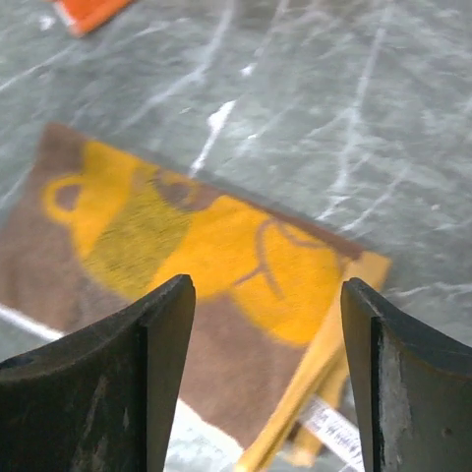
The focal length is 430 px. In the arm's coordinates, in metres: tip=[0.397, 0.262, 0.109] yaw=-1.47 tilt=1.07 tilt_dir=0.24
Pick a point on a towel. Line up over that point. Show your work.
Towel: at (117, 225)
Where the gripper would land: (309, 297)
Error right in the picture ≈ -0.119 m
Error up in the picture ≈ 0.044 m
Picture right, in the arm's axes = (cos(yaw), sin(yaw)) = (cos(-1.47), sin(-1.47)) = (0.101, -0.995)
Picture up, in the arm's axes = (-sin(yaw), cos(yaw)) = (0.995, 0.101)
Move = error right × picture right + error up × picture up = -0.119 × (0.101, -0.995) + 0.044 × (0.995, 0.101) = (0.032, 0.123) m
Target = tip + move = (0.397, 0.262) + (0.032, 0.123) = (0.429, 0.385) m
Distance to move = √(0.032² + 0.123²) = 0.127 m
Lined up to begin with (within 0.02 m)? 0.127 ≥ 0.02, so no
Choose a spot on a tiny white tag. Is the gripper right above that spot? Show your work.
Tiny white tag: at (323, 420)
Where the gripper would land: (309, 297)
Error right in the picture ≈ 0.004 m
Error up in the picture ≈ -0.065 m
Picture right, in the arm's axes = (cos(yaw), sin(yaw)) = (cos(-1.47), sin(-1.47)) = (0.101, -0.995)
Picture up, in the arm's axes = (-sin(yaw), cos(yaw)) = (0.995, 0.101)
Move = error right × picture right + error up × picture up = 0.004 × (0.101, -0.995) + (-0.065) × (0.995, 0.101) = (-0.064, -0.011) m
Target = tip + move = (0.397, 0.262) + (-0.064, -0.011) = (0.333, 0.251) m
Distance to move = √((-0.064)² + (-0.011)²) = 0.065 m
Lined up (within 0.02 m)? 0.065 ≥ 0.02, so no
